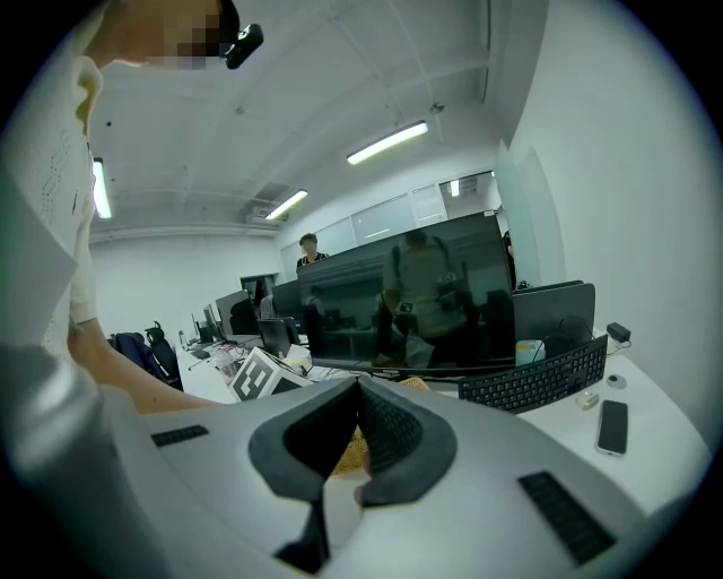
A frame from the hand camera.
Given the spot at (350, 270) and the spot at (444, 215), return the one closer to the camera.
spot at (350, 270)
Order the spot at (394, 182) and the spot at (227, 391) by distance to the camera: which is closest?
spot at (227, 391)
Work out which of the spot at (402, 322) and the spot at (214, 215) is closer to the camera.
spot at (402, 322)
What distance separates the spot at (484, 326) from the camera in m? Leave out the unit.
0.32
